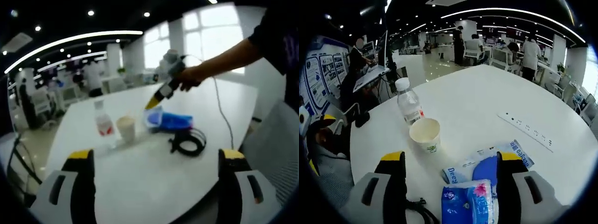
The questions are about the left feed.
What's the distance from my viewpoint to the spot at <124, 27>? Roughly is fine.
The camera is 353 centimetres from the spot at <124, 27>.
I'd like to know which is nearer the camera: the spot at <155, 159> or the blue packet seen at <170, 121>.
The nearer one is the spot at <155, 159>.
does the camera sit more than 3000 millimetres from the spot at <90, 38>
yes
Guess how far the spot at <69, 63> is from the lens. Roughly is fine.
The depth is 224 centimetres.
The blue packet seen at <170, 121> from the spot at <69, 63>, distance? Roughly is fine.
approx 338 centimetres
